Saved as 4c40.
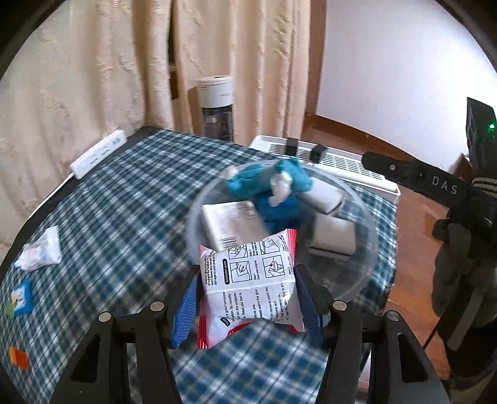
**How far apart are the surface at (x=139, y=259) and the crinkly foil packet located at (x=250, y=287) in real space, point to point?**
Close to 18.2 cm.

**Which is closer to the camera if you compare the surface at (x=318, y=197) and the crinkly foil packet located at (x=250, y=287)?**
Closer: the crinkly foil packet located at (x=250, y=287)

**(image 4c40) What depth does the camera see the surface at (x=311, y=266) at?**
I'd estimate 20.8 cm.

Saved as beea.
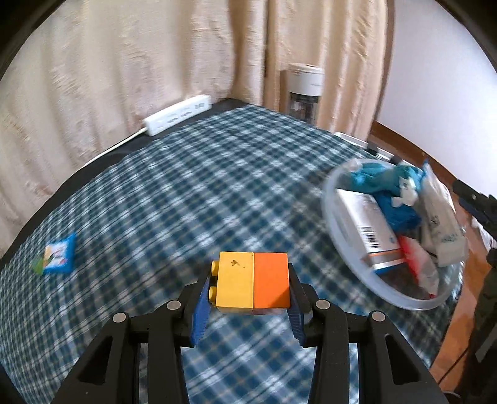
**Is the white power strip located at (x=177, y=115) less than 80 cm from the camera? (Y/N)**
Y

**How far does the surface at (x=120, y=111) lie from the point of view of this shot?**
31.7 cm, roughly.

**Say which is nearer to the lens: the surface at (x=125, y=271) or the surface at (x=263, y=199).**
Closer: the surface at (x=125, y=271)

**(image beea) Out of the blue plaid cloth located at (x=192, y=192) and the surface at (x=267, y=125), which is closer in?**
the blue plaid cloth located at (x=192, y=192)

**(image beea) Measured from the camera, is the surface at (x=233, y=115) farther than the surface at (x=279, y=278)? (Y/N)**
Y

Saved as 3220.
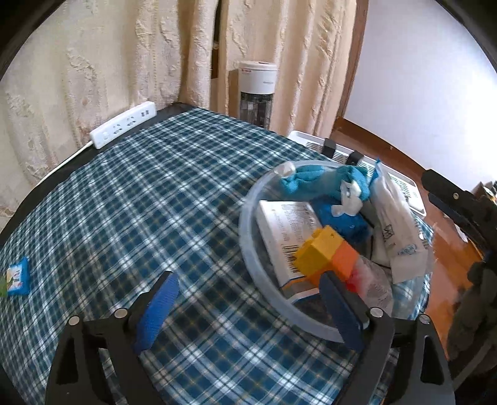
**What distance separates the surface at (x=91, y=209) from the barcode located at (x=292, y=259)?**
Roughly 28.3 cm.

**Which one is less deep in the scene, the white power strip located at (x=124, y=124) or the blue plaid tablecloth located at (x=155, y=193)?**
The blue plaid tablecloth, it seems.

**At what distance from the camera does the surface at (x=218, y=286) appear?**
About 17.1 cm from the camera.

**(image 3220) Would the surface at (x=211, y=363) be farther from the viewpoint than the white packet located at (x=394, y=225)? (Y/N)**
N

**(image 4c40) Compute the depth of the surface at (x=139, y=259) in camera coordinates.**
The camera is 21.0 cm from the surface at (x=139, y=259).

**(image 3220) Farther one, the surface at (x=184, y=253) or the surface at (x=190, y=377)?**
I think the surface at (x=184, y=253).

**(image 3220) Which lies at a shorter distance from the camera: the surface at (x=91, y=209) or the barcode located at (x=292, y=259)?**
The barcode located at (x=292, y=259) is closest.

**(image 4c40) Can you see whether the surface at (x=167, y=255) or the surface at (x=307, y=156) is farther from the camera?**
the surface at (x=307, y=156)

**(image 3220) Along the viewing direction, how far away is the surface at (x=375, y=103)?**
161.0 cm from the camera.

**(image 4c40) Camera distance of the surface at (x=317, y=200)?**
The depth is 23.3 cm.

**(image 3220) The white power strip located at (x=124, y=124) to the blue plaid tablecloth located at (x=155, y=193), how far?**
roughly 28.7 cm

